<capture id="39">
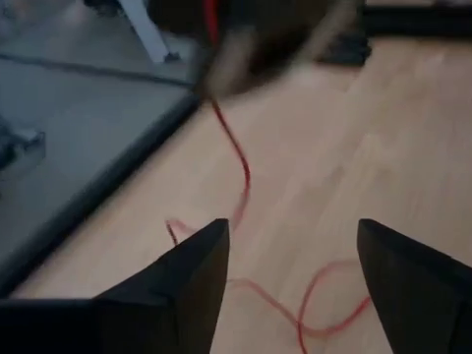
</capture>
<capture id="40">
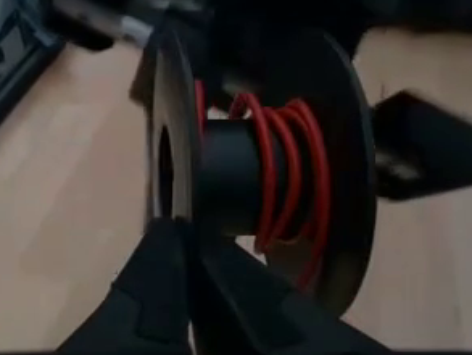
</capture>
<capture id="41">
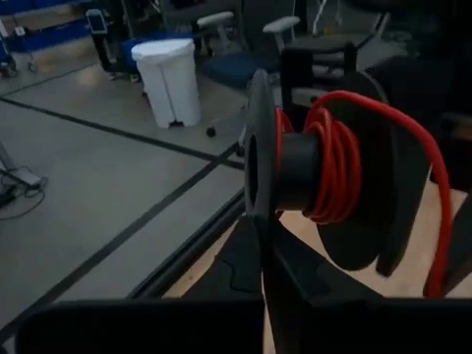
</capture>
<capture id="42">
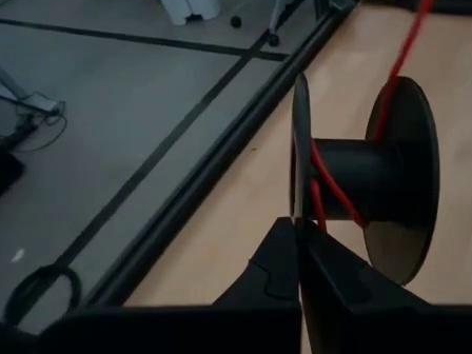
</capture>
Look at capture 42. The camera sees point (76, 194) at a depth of 1605 mm.
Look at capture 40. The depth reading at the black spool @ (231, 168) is 122 mm.
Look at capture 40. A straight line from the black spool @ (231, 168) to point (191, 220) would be 23 mm long.
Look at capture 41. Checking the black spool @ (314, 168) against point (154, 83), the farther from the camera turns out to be point (154, 83).
